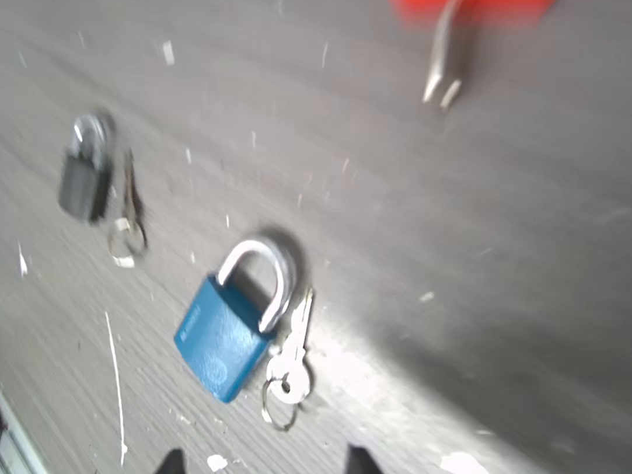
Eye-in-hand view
Tell me the distance from the viewpoint to the spot at (x=285, y=145). Use mm. Reply in plain English. The spot at (x=285, y=145) appears at a camera distance of 151 millimeters.
I'd like the distance from the camera to the blue lock at (x=222, y=338). Use mm. Reply in plain English. The estimated depth of the blue lock at (x=222, y=338) from the camera is 151 millimeters.
What distance separates the spot at (x=592, y=57) from the camera (mm)? Reply in plain English. The camera is separated from the spot at (x=592, y=57) by 110 millimeters.
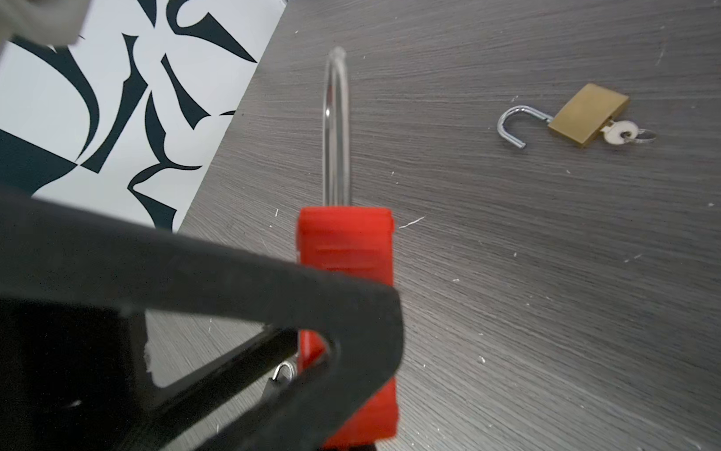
Tell me the distance from the viewpoint to the spot at (x=350, y=423). Use mm. Reply in plain English. The spot at (x=350, y=423) appears at a camera distance of 59 millimeters.
I'd like the distance from the camera to the spot at (x=0, y=183). Use mm. Reply in plain English. The estimated depth of the spot at (x=0, y=183) from the camera is 387 millimeters.
What distance separates the spot at (x=501, y=192) from the camera (mm)? Reply in plain English. The camera is separated from the spot at (x=501, y=192) by 235 millimeters.
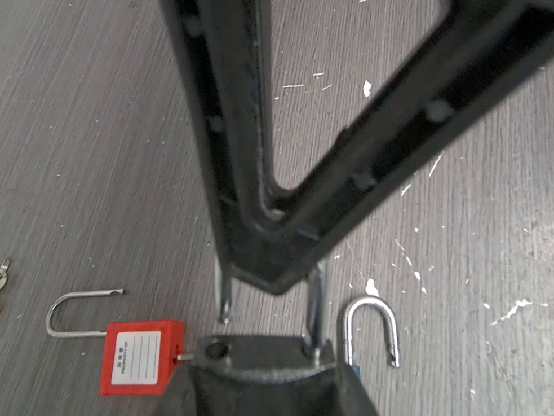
Tell me the distance from the viewpoint to the spot at (x=264, y=262). Use mm. Reply in plain English. The spot at (x=264, y=262) appears at a camera distance of 78 millimeters.
I'd like the distance from the camera to the black padlock at (x=256, y=358). Use mm. Reply in plain English. The estimated depth of the black padlock at (x=256, y=358) from the camera is 88 millimeters.
What distance separates the spot at (x=337, y=413) from the camera (mm)? Reply in plain English. The camera is separated from the spot at (x=337, y=413) by 84 millimeters.
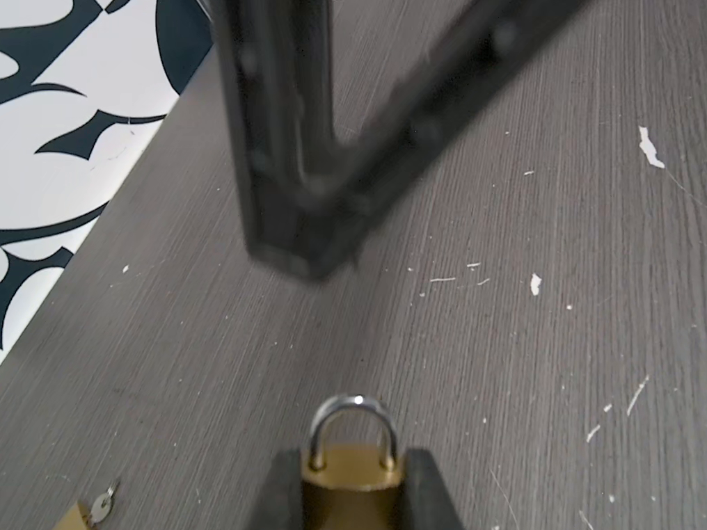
Tell me the distance from the viewpoint to the spot at (x=548, y=238). Use mm. Reply in plain English. The spot at (x=548, y=238) appears at a camera distance of 291 millimeters.
I'd like the distance from the camera to the small brass padlock at (x=351, y=510). Use mm. Reply in plain English. The estimated depth of the small brass padlock at (x=351, y=510) from the camera is 93 millimeters.
What distance separates the spot at (x=67, y=333) from the camera (mm)? Reply in plain English. The camera is separated from the spot at (x=67, y=333) by 459 millimeters.
